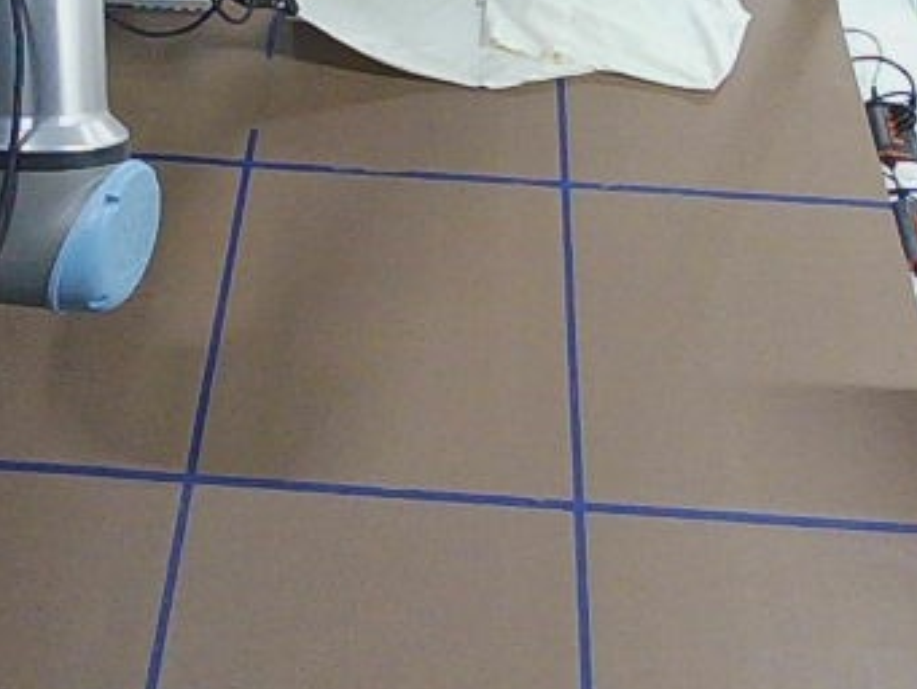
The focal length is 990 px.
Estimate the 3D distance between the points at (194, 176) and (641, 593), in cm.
69.1
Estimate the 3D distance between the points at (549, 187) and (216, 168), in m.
0.42
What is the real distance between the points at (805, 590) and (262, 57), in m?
0.90
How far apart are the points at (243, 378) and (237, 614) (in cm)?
24.5
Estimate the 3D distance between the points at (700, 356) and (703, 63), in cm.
43.8
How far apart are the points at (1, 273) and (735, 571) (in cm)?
73.7
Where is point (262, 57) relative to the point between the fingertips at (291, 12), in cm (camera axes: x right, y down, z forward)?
-4.7, 4.8, 7.6
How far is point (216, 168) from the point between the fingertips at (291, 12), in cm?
22.4
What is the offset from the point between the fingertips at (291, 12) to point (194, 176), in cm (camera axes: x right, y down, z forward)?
-11.7, 21.2, -4.0
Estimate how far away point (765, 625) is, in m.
0.94
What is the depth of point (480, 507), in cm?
100.2
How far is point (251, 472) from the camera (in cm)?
102.5
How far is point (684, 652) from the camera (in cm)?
92.5
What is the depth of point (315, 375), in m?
1.08
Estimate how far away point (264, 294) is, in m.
1.14
